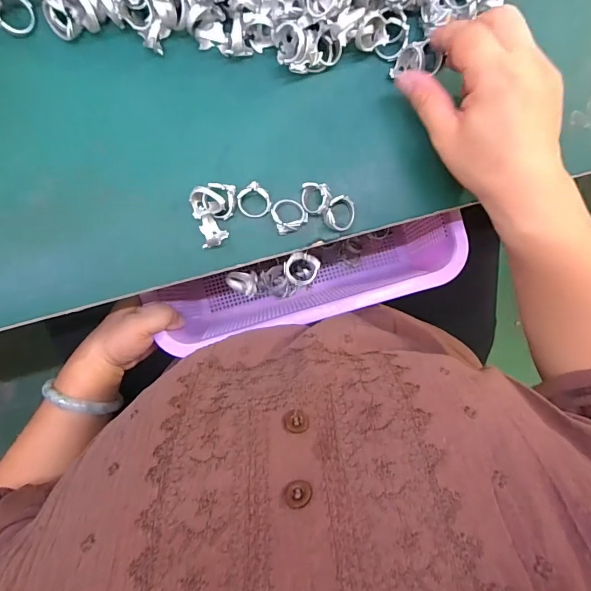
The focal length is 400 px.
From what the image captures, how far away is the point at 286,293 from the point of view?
42.3 cm

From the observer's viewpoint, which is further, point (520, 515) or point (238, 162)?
point (238, 162)

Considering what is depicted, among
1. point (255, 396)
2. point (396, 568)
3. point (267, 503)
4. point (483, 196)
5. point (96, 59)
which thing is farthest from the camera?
point (96, 59)

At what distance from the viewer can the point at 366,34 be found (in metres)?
0.274

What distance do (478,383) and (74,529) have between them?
0.723 feet

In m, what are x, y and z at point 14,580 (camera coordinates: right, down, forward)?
(-0.122, 0.124, 0.172)

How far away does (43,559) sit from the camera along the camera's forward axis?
0.176m

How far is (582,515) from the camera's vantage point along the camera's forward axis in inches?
6.71

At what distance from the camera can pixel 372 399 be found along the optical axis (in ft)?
0.702

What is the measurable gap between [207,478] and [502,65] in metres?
0.268

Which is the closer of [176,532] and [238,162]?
[176,532]

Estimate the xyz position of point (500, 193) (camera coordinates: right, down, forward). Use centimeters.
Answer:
(12.8, -6.4, 24.6)

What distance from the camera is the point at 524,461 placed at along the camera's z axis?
0.615ft

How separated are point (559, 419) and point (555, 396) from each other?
0.068m

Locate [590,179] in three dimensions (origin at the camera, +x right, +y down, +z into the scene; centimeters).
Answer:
(77.8, -30.5, 104.4)

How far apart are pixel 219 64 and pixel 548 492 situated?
1.066 ft

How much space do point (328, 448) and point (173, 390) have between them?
3.87 inches

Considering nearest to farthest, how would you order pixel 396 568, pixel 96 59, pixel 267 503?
pixel 396 568 → pixel 267 503 → pixel 96 59

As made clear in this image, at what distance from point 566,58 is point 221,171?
27.1cm

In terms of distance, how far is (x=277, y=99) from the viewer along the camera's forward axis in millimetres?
292

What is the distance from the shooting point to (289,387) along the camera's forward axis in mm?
226

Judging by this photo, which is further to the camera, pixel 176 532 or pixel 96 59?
pixel 96 59

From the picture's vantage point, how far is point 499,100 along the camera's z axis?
222 mm
